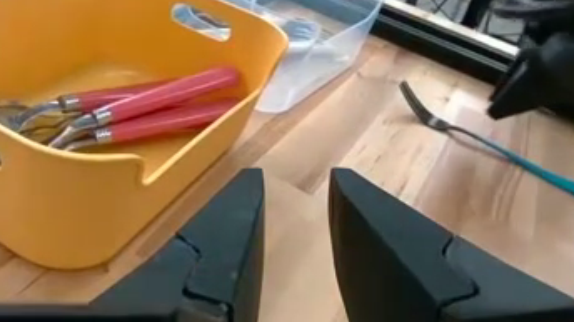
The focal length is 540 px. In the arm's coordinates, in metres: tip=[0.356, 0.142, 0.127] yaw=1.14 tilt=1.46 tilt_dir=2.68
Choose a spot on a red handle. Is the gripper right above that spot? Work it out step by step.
Red handle: at (187, 87)
Where the gripper would land: below the image
Gap right in the image ≈ -0.030 m
Gap up in the image ≈ 0.224 m
Image right, in the arm's axes = (cos(yaw), sin(yaw)) = (cos(1.14), sin(1.14)) = (0.418, 0.909)
Image up, in the arm's axes = (-sin(yaw), cos(yaw)) = (-0.909, 0.418)
Move = gap right × image right + gap up × image up = -0.030 × (0.418, 0.909) + 0.224 × (-0.909, 0.418) = (-0.216, 0.066) m
Target = tip + move = (0.356, 0.142) + (-0.216, 0.066) = (0.140, 0.208) m
Length of the move = √((-0.216)² + 0.066²) = 0.226 m
Lined up (within 0.02 m)? 0.226 ≥ 0.02, so no
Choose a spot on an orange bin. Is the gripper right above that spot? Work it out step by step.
Orange bin: at (69, 34)
Where the gripper would land: below the image
Gap right in the image ≈ -0.114 m
Gap up in the image ≈ 0.248 m
Image right, in the arm's axes = (cos(yaw), sin(yaw)) = (cos(1.14), sin(1.14)) = (0.418, 0.909)
Image up, in the arm's axes = (-sin(yaw), cos(yaw)) = (-0.909, 0.418)
Move = gap right × image right + gap up × image up = -0.114 × (0.418, 0.909) + 0.248 × (-0.909, 0.418) = (-0.273, 0.000) m
Target = tip + move = (0.356, 0.142) + (-0.273, 0.000) = (0.083, 0.142) m
Length of the move = √((-0.273)² + 0.000²) = 0.273 m
Lined up (within 0.02 m)? 0.273 ≥ 0.02, so no
